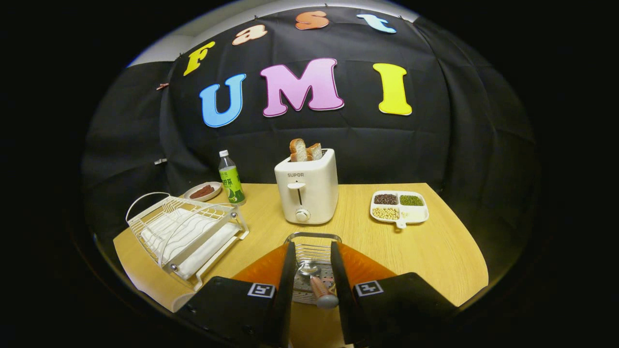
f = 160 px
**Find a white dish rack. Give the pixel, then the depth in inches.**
(x=186, y=232), 13 inches

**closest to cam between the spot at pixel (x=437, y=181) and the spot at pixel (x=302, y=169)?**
The spot at pixel (x=302, y=169).

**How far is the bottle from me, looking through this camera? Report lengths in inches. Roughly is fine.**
About 18 inches.

